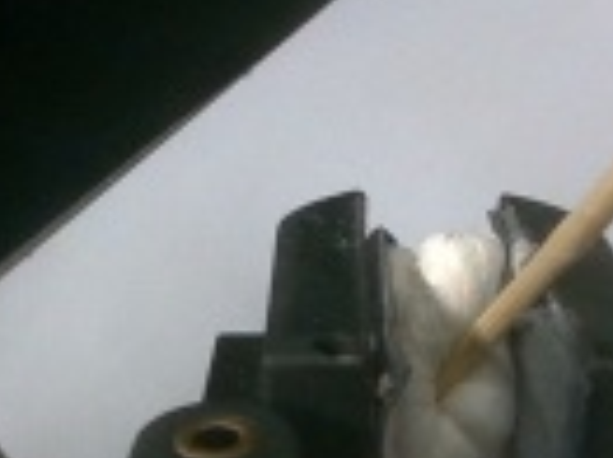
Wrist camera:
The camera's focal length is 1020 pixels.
[request] Give the depth of the surface at x=554, y=282 relative to the camera. (in m) Answer in JSON.
[reply] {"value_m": 0.090}
[request] Give the depth of the white marshmallow seen at x=432, y=371 relative to the camera. (in m) Answer in JSON.
[reply] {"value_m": 0.096}
[request] Give the depth of the surface at x=488, y=320 relative to the camera. (in m) Answer in JSON.
[reply] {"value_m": 0.094}
[request] Give the depth of the surface at x=240, y=11 relative to the camera. (in m) Answer in JSON.
[reply] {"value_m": 0.653}
